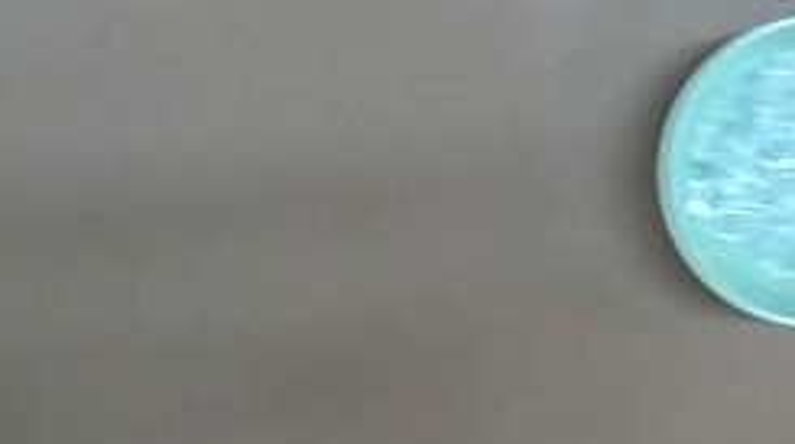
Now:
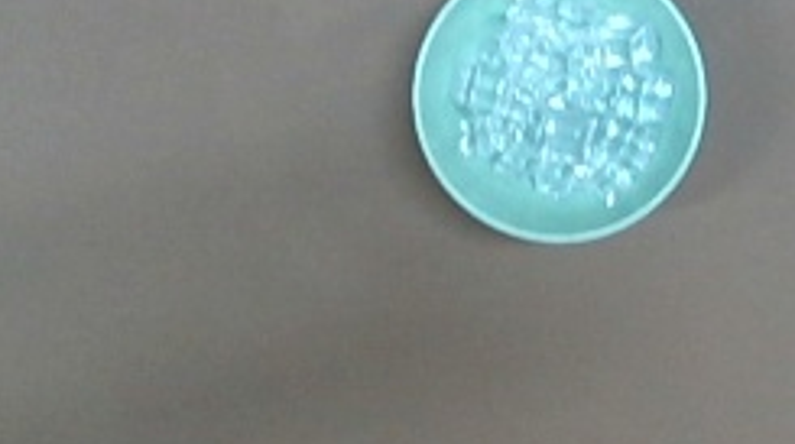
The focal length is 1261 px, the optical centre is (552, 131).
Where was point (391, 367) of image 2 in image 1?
[567, 430]
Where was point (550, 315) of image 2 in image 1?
[747, 401]
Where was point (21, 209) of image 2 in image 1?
[203, 197]
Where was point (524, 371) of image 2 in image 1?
out of view
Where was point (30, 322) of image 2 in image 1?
[190, 320]
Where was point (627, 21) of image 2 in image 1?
out of view
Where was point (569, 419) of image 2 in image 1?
out of view
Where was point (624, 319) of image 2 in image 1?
out of view
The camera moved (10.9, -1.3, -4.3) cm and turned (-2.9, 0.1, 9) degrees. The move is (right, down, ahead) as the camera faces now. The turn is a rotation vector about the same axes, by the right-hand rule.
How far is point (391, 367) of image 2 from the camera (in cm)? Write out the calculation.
Same point in image 1: (567, 430)
Lens distortion: small
Without the rotation = (567, 430) rotated by (2.9, -0.1, -9) degrees = (606, 358)
Shift in x = 606 - 391 = 215 px
Pixels from centre = 606 - 552 = 54 px
Depth = (focal length · move right - pixels from centre · move ahead) / shift = (1261 · 10.9 - 54 · (-4.3)) / 215 = (13744.9 - (-232.2)) / 215 = 13977.1 / 215 = 65.0 cm
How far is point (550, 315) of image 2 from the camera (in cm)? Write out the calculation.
Same point in image 1: (747, 401)
Lens distortion: small
Without the rotation = (747, 401) rotated by (2.9, -0.1, -9) degrees = (778, 302)
Shift in x = 778 - 550 = 228 px
Pixels from centre = 778 - 552 = 226 px
Depth = (focal length · move right - pixels from centre · move ahead) / shift = (1261 · 10.9 - 226 · (-4.3)) / 228 = (13744.9 - (-971.8)) / 228 = 14716.7 / 228 = 64.5 cm
